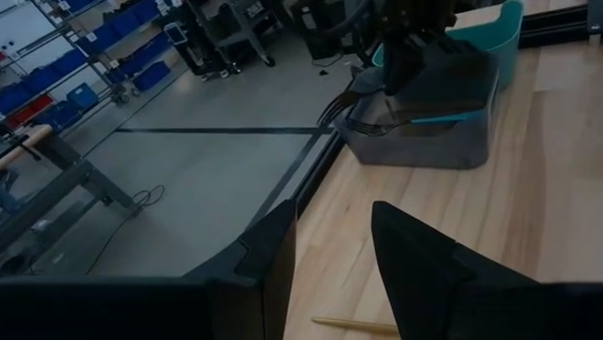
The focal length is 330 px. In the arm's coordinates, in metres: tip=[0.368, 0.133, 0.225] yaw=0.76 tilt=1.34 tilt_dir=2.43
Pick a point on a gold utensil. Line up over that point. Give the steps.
Gold utensil: pixel (354, 325)
Spot straight below the gripper: below the picture
Gap right in the picture: about -0.063 m
Gap up in the picture: about 0.090 m
Picture right, in the arm's axes = (cos(yaw), sin(yaw)) = (cos(0.76), sin(0.76)) = (0.725, 0.689)
Picture up, in the arm's axes = (-sin(yaw), cos(yaw)) = (-0.689, 0.725)
Move = gap right * picture right + gap up * picture up = -0.063 * (0.725, 0.689) + 0.090 * (-0.689, 0.725) = (-0.108, 0.022) m
Target = tip + move = (0.368, 0.133) + (-0.108, 0.022) = (0.260, 0.155) m
Distance to move = sqrt((-0.108)^2 + 0.022^2) = 0.110 m
Lined up to begin with (within 0.02 m)? 0.110 >= 0.02, so no
